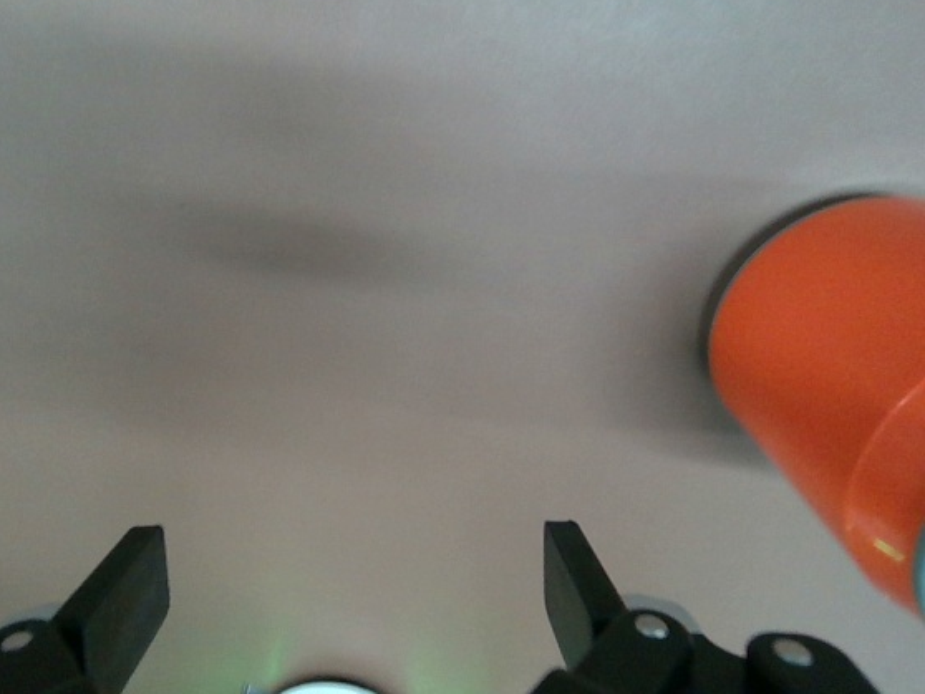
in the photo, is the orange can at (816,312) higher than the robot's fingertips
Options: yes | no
yes
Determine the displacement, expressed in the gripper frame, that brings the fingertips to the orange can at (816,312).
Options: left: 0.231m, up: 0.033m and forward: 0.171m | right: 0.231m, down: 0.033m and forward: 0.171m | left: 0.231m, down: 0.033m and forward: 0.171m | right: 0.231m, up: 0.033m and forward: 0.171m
right: 0.231m, up: 0.033m and forward: 0.171m
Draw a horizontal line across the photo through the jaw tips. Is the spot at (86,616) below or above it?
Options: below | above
below
